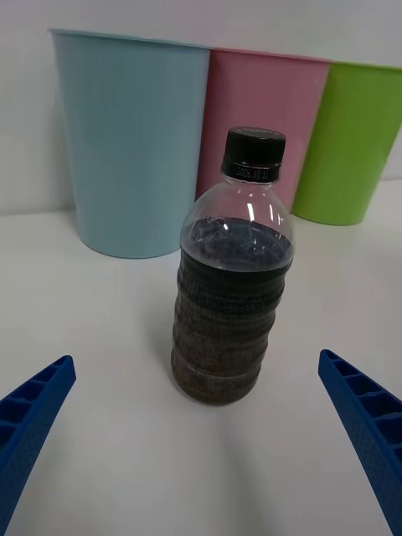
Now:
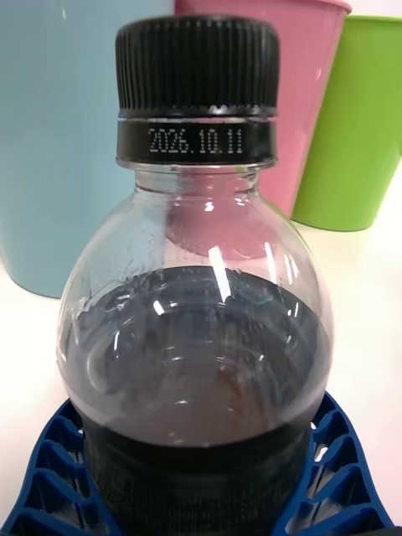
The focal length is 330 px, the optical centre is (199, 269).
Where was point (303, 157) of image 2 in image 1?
[301, 165]
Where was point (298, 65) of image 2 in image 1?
[296, 100]
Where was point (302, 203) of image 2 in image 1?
[304, 201]
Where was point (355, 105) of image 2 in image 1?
[345, 126]
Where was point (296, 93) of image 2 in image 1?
[295, 119]
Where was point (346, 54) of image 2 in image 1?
[337, 88]
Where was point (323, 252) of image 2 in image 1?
[317, 239]
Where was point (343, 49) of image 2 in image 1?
[335, 85]
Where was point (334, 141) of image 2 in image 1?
[329, 153]
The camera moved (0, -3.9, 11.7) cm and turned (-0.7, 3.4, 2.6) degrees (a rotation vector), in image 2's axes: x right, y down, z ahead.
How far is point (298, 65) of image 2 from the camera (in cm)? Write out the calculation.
In image 1: (296, 100)
Lens distortion: small
Corrected for the turn = (296, 100) rotated by (0.7, -3.4, -2.6) degrees = (268, 94)
Disparity in x = 268 − 298 = -30 px
Pixels from centre = 268 − 199 = 69 px
Depth = (focal length × move right − pixels from centre × move ahead) / disparity = (330 × 0 − 69 × 11.7) / (-30) = (0 − 807.3) / (-30) = -807.3 / (-30) = 26.9 cm
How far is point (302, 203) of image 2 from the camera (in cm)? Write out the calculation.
In image 1: (304, 201)
Lens distortion: small
Corrected for the turn = (304, 201) rotated by (0.7, -3.4, -2.6) degrees = (280, 194)
Disparity in x = 280 − 302 = -22 px
Pixels from centre = 280 − 199 = 81 px
Depth = (focal length × move right − pixels from centre × move ahead) / disparity = (330 × 0 − 81 × 11.7) / (-22) = (0 − 947.7) / (-22) = -947.7 / (-22) = 43.1 cm
